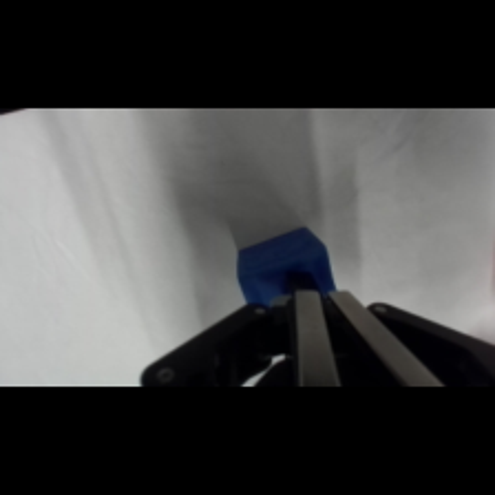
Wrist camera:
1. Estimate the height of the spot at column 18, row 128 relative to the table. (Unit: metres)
0.000 metres
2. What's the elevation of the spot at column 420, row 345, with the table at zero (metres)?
0.115 metres
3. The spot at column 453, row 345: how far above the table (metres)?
0.122 metres
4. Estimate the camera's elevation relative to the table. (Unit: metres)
0.193 metres
